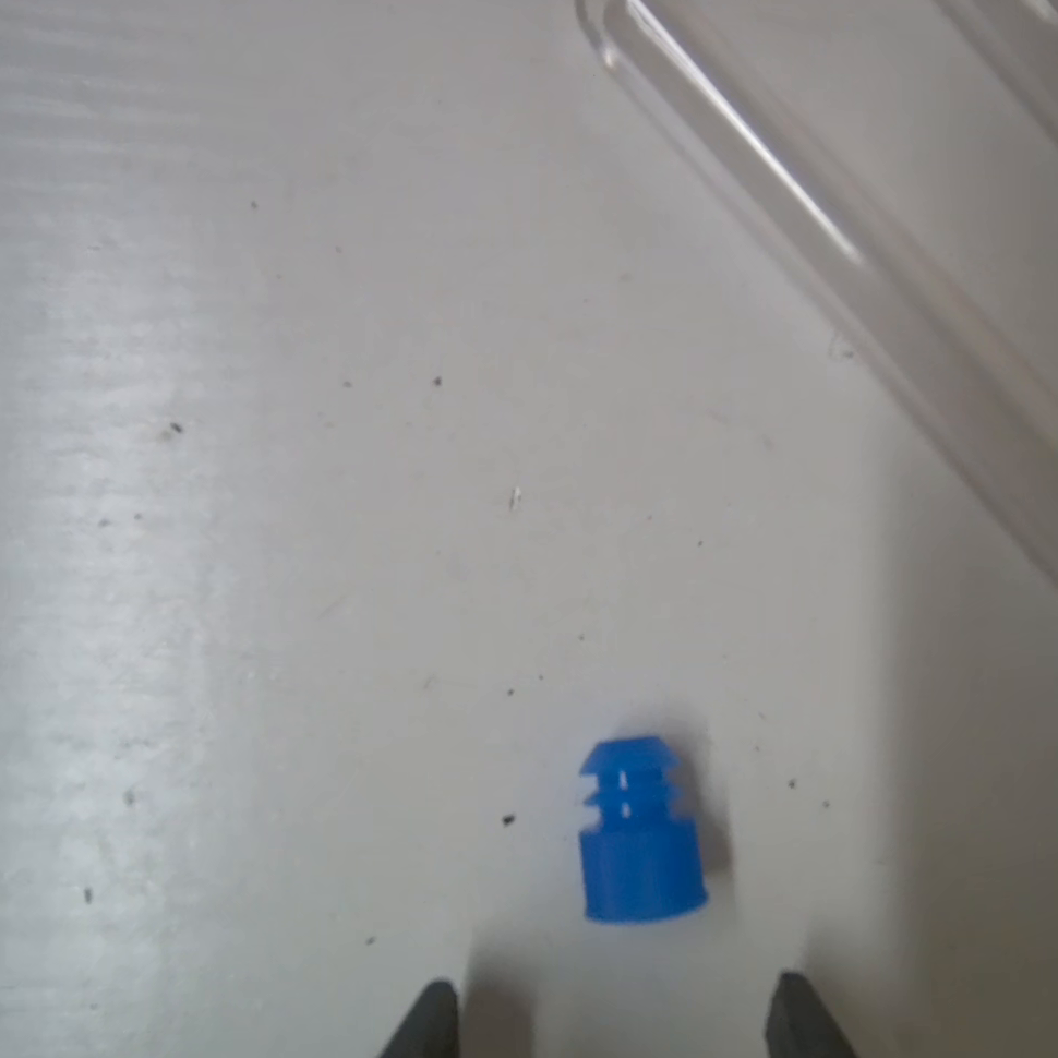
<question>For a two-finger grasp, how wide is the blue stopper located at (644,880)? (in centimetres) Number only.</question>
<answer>1.5</answer>
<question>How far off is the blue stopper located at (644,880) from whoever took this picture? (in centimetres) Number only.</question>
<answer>9.6</answer>
